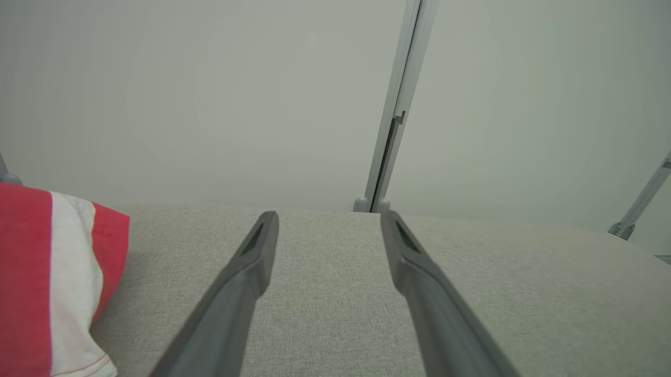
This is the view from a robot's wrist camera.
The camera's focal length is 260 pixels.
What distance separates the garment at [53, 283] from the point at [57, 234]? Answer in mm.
38 millimeters
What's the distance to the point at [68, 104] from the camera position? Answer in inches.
22.5 inches
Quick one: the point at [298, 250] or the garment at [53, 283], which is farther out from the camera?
The point at [298, 250]
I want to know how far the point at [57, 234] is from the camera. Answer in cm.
17.9 centimeters
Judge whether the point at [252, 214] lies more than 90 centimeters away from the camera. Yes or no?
No
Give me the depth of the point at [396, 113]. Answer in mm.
695 millimeters
